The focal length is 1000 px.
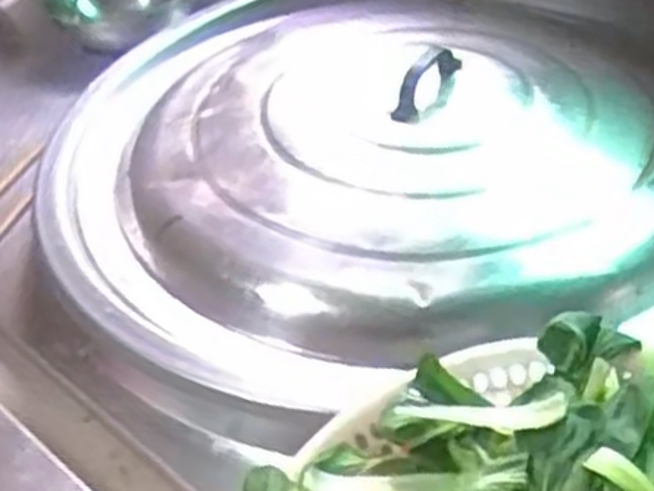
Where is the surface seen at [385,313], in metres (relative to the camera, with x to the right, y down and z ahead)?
(0.049, 0.056, 0.818)

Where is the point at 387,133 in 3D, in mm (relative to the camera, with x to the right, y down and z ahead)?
(66, -123, 1079)

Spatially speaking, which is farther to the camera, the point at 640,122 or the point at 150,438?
the point at 640,122

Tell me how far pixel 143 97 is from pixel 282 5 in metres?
0.210

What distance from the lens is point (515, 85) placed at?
1005 millimetres

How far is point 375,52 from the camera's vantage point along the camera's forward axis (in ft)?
3.642

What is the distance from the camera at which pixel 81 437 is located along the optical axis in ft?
2.768

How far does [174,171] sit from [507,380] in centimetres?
40.4

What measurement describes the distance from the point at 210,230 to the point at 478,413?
0.355 meters

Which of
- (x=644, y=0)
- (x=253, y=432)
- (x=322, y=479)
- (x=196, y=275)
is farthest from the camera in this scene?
(x=644, y=0)

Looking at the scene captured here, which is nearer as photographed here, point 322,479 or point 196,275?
point 322,479

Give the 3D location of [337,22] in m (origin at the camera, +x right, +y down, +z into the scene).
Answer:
(0.012, -0.263, 1.170)

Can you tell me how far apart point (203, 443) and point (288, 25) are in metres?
0.598

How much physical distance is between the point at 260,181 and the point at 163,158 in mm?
107

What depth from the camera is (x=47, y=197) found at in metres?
0.971

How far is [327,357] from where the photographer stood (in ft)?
2.626

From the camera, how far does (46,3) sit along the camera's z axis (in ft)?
4.384

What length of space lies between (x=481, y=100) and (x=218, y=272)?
0.348 metres

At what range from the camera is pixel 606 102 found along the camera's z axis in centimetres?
100.9

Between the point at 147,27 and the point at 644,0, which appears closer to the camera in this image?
the point at 644,0

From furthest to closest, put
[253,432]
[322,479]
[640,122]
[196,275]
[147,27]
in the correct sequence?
[147,27] > [640,122] > [196,275] > [253,432] > [322,479]

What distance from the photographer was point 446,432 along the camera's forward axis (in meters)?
0.620

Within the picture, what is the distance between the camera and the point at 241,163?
37.36 inches
